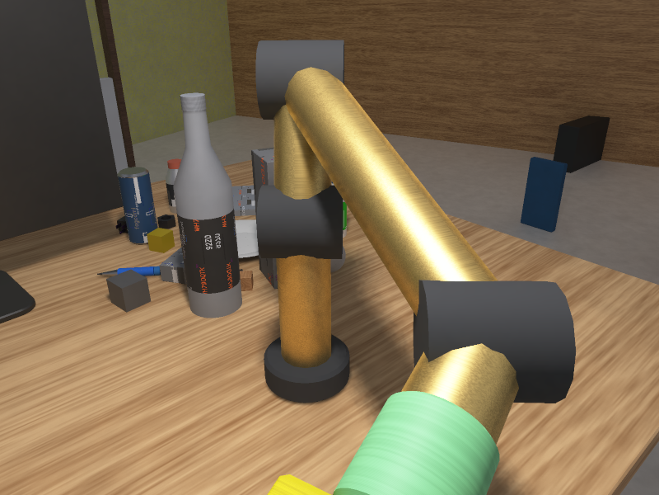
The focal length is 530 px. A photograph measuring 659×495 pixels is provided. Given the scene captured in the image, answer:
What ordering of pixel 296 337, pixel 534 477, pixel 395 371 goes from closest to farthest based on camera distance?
pixel 534 477 < pixel 296 337 < pixel 395 371

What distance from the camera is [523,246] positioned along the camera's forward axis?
0.959 meters

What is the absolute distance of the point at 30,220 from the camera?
0.808 meters

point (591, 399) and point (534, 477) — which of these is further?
point (591, 399)

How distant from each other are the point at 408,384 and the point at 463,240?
11.4 centimetres

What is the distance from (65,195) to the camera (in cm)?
83.6

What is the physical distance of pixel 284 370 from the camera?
592 millimetres

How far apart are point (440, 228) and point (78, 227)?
2.935 ft

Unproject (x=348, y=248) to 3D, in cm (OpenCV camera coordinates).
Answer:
(3.5, 0.2, 95.5)

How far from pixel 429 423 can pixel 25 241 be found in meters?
0.960

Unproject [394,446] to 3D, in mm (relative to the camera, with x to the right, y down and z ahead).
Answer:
(32, 98, 261)

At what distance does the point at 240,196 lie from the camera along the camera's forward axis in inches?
45.96

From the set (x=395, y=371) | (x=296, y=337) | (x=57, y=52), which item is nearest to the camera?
(x=296, y=337)

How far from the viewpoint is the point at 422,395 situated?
280 millimetres

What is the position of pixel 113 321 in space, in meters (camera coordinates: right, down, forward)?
(-0.304, 0.104, 0.748)

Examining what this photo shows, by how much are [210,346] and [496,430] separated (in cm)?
47.5

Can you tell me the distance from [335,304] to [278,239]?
28.7cm

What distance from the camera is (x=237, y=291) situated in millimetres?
764

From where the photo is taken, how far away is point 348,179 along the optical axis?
1.379ft

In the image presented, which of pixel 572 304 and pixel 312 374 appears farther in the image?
pixel 572 304

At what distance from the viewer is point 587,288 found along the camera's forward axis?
82.1cm

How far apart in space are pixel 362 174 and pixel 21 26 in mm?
599

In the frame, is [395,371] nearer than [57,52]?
Yes
